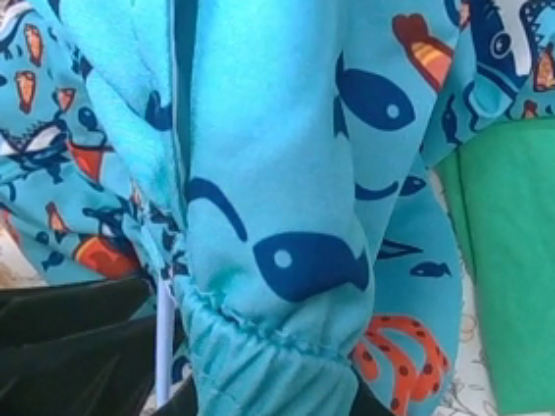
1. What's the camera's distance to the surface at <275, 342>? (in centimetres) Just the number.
8.9
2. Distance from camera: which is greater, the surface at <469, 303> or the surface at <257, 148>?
surface at <469, 303>
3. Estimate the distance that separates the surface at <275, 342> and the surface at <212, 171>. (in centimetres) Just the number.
2.1
